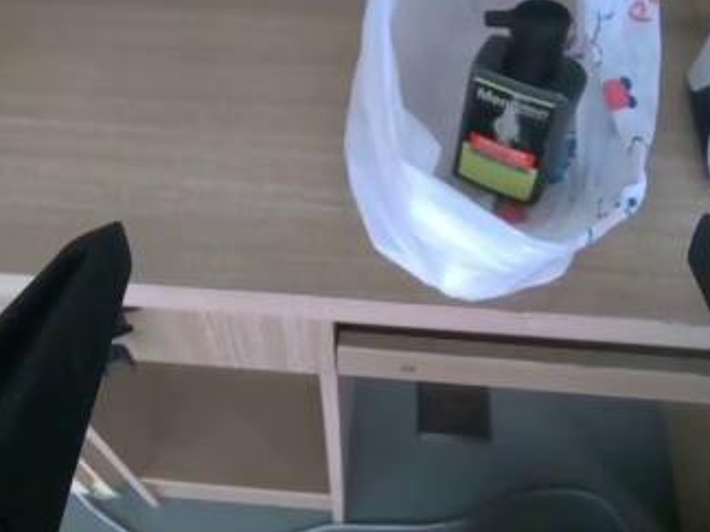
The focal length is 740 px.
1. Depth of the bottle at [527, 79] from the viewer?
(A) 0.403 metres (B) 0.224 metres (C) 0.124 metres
A
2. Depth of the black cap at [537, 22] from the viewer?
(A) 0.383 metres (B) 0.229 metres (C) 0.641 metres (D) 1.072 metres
A
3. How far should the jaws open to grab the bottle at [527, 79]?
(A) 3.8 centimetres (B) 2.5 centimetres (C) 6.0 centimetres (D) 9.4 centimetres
C
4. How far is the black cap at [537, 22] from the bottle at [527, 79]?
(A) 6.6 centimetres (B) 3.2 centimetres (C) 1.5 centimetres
B
